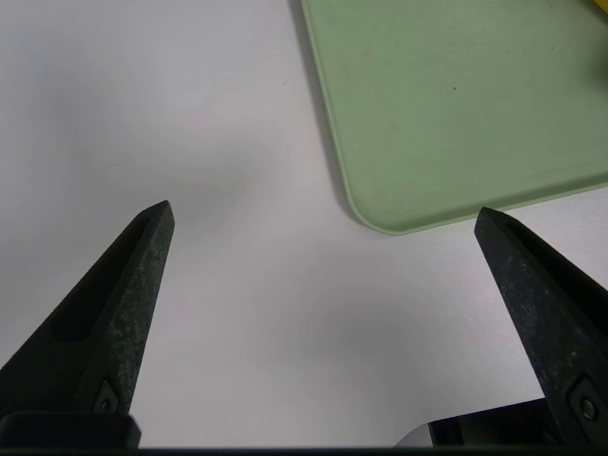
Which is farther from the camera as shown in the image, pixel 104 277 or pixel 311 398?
pixel 311 398

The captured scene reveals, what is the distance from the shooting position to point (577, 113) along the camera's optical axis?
27.8 cm

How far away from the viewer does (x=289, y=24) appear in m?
0.277

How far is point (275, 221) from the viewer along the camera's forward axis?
0.288m

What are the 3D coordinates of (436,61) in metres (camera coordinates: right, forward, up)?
(0.089, 0.277, 0.112)

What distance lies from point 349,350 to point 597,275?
181 mm

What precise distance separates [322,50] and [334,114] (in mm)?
43

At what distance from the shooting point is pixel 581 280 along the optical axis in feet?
0.297

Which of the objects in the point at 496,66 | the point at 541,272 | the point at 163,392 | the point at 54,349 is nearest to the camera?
the point at 54,349

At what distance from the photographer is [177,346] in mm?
296

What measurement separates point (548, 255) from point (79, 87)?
0.304 metres

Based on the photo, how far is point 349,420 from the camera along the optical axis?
29.9cm

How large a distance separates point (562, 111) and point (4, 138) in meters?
0.390

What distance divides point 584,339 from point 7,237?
0.345 meters

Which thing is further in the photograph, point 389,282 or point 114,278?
point 389,282

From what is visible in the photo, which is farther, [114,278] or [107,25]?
[107,25]

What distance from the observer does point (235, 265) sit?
11.45 inches

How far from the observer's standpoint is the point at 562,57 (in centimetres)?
27.5

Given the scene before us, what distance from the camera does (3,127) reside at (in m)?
0.285

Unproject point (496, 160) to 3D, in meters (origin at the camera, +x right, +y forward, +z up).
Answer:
(0.131, 0.281, 0.046)

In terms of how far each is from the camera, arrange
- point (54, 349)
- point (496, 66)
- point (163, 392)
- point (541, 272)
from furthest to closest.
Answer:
point (163, 392), point (496, 66), point (541, 272), point (54, 349)

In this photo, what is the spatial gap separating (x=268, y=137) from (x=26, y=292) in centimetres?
21.3

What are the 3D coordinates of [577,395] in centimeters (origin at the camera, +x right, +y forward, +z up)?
(5.4, 8.2, -3.3)
